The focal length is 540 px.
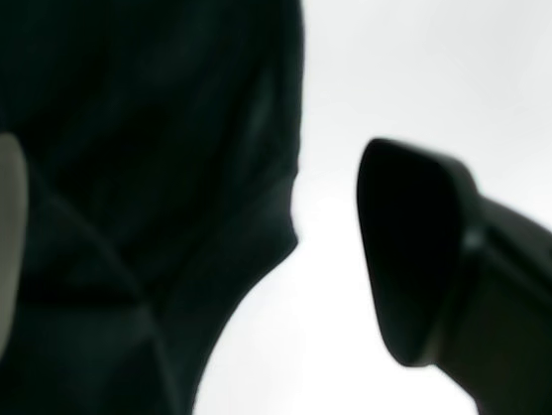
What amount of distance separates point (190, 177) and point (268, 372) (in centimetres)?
8.7

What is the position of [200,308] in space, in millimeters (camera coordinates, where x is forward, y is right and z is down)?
(212, -30, 40)

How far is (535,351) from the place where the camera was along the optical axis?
0.070 metres

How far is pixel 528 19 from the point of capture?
23.8 centimetres

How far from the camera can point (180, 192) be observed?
0.199m

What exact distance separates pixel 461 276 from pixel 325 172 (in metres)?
0.147

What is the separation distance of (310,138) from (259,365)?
94 millimetres

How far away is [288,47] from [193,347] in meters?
0.122

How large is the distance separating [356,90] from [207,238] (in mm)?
83

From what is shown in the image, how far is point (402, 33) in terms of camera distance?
8.91 inches

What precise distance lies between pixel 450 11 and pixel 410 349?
0.589 ft

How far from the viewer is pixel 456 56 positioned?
9.15 inches

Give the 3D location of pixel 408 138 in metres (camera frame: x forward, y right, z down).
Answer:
(0.231, 0.052, -0.028)

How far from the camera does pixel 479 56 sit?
0.235m

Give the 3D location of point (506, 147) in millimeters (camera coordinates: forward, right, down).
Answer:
(241, 92, -25)

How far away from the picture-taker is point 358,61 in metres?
0.223

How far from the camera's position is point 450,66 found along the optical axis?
0.232 m

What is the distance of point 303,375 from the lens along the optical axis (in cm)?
22.9
